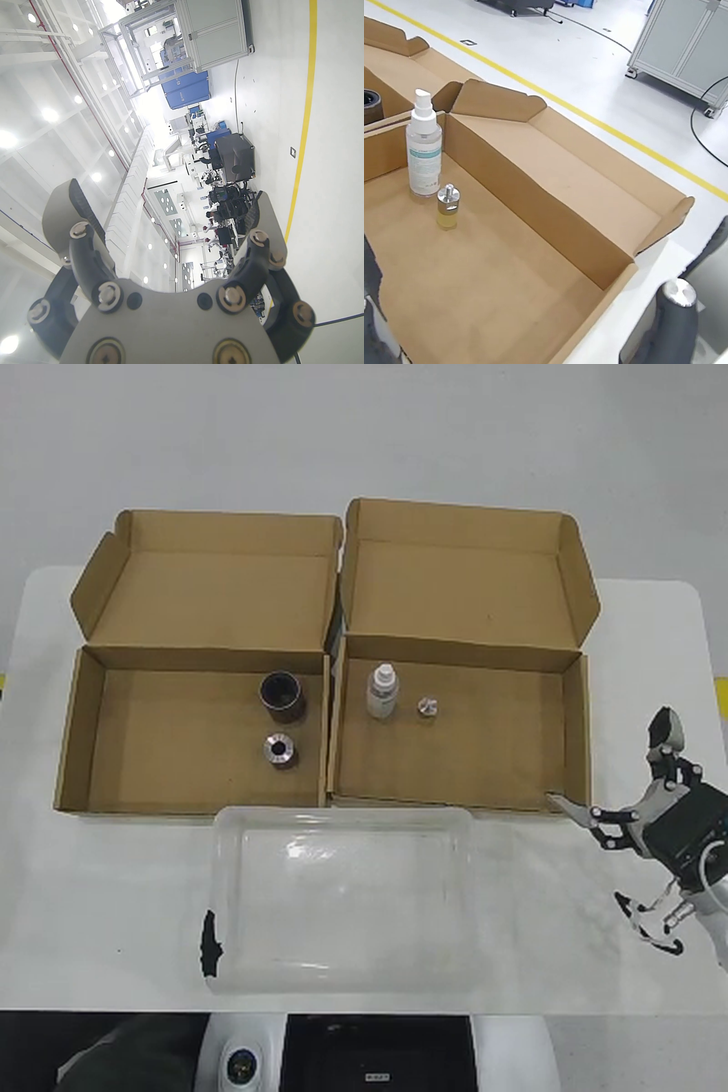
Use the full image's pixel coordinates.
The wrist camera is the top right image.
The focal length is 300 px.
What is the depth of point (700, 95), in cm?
246.4
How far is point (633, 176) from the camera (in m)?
0.516
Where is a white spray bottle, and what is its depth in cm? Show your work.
Pixel: (424, 143)
Endpoints: (406, 143), (442, 143)
Apparent size = 442 - 406 = 36 px
Real size: about 3.9 cm
Depth = focal length * real size / apparent size = 300 * 3.9 / 36 = 32.5 cm
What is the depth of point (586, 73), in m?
2.585
